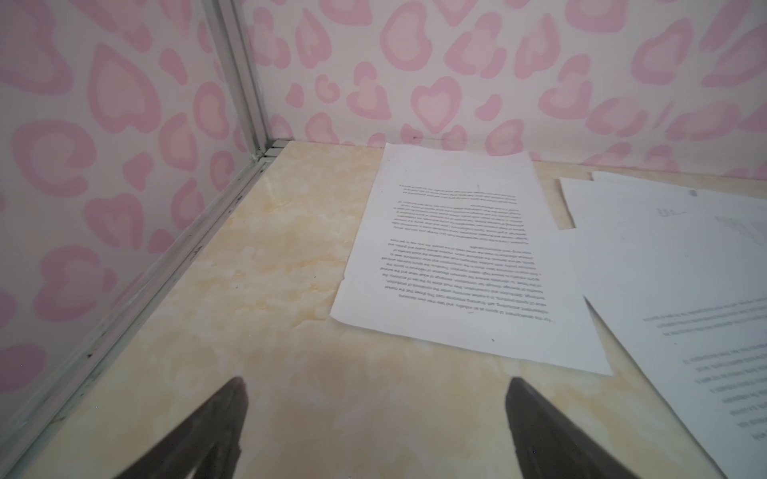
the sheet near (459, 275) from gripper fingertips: 7.0 inches.
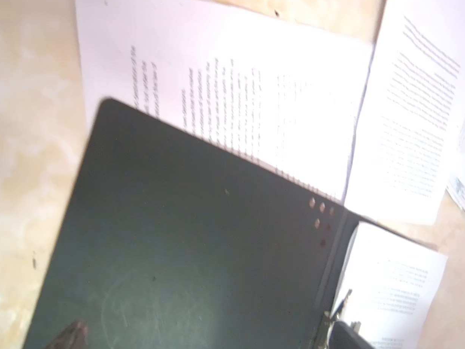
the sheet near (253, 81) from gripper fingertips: 6.6 inches.
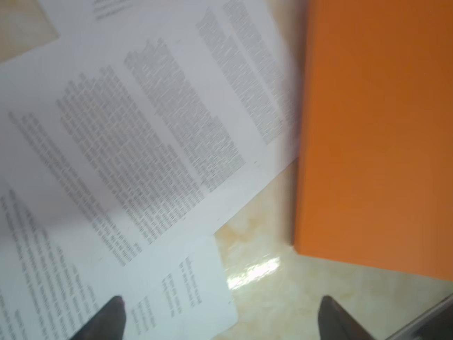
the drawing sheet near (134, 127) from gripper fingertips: 6.5 inches.
